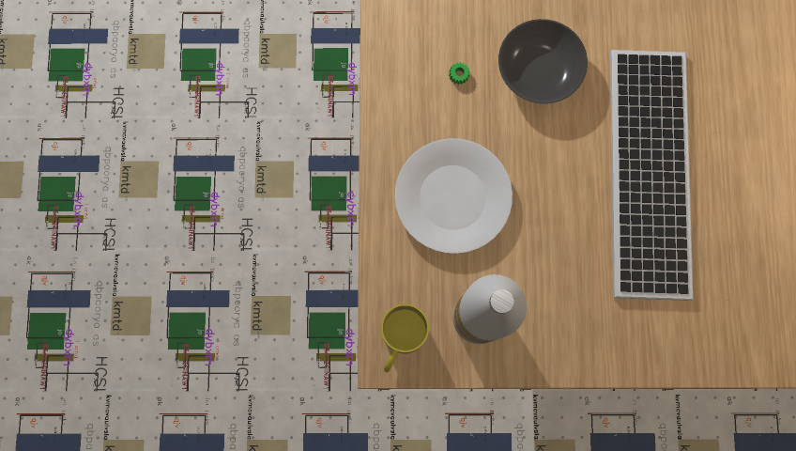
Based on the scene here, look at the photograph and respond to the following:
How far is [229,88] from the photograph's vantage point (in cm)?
219.7

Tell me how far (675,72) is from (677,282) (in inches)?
14.37

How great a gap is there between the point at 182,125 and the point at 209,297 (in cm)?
46.9

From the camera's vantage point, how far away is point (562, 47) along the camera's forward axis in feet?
4.678

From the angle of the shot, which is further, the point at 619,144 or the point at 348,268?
the point at 348,268

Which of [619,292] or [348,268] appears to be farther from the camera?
[348,268]

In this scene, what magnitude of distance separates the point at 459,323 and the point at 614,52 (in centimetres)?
56.4

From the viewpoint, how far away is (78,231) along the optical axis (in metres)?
2.128

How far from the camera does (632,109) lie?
1.403 meters

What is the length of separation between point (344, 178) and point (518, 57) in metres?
0.819

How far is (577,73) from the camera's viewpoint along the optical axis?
1.406 m

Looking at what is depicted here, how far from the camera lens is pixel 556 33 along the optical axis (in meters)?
1.420

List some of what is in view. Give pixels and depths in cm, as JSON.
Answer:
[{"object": "bottle", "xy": [489, 309], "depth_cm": 107.5}, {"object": "plate", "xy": [453, 195], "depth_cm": 138.9}]

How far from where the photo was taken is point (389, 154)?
55.38 inches

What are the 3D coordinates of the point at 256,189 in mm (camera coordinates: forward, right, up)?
(2147, -373, 95)

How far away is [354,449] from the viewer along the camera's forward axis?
6.656ft

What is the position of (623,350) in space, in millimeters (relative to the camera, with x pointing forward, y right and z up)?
(1346, 373, -207)
